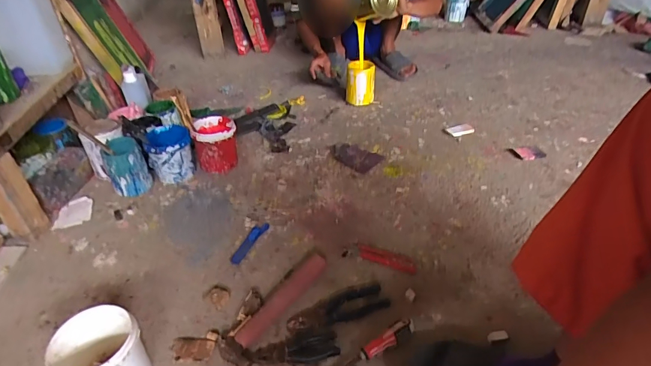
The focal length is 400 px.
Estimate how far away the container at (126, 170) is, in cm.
110.7
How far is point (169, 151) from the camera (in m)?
1.094
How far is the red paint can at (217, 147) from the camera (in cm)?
116.5
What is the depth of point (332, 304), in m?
0.763
